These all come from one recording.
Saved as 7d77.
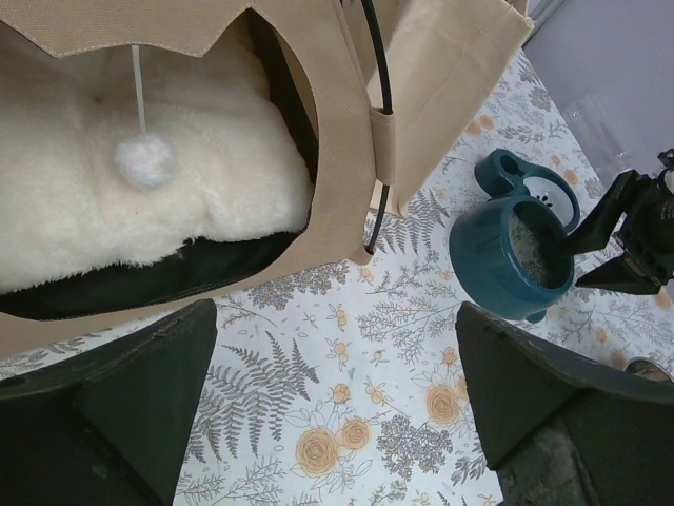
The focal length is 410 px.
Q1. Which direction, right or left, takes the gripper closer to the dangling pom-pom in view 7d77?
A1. Left

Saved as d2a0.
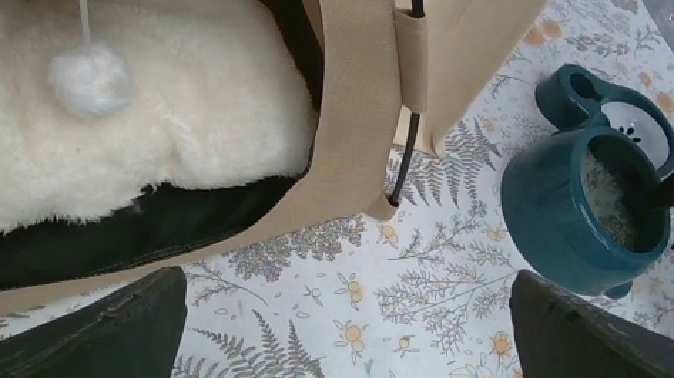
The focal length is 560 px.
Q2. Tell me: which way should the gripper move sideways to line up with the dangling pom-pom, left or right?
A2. Left

